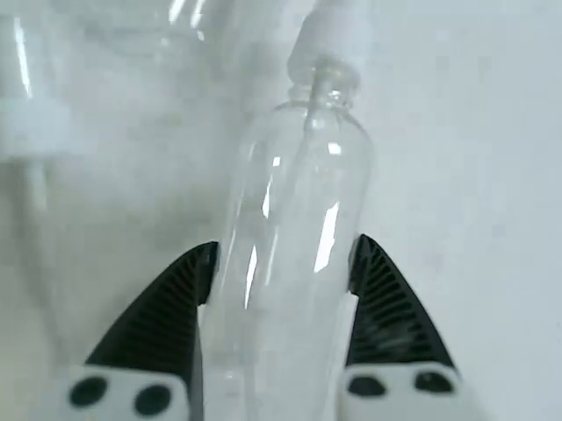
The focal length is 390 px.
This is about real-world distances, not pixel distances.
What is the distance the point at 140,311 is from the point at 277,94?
10.5 centimetres

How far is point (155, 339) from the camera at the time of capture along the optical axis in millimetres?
88

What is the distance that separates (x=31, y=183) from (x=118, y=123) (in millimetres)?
35

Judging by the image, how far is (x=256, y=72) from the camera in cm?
16.2

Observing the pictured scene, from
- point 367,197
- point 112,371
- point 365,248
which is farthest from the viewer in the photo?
point 367,197

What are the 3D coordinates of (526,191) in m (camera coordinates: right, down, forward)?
(0.135, -0.011, 0.226)

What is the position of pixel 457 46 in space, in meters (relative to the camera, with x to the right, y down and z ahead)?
(0.087, -0.085, 0.205)

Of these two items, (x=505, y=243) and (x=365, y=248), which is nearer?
(x=365, y=248)

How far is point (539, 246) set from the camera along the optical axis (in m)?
0.230

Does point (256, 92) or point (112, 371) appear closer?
point (112, 371)

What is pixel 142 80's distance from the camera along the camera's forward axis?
5.70 inches

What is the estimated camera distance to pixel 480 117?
0.697 ft

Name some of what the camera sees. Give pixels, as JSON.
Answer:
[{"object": "clear bottle", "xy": [299, 194]}]

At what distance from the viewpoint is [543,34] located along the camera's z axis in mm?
229

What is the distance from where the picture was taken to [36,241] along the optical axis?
13.1 centimetres

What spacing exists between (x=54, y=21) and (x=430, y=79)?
0.536 feet

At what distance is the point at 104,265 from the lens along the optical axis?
13.9 cm

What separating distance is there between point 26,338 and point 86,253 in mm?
32
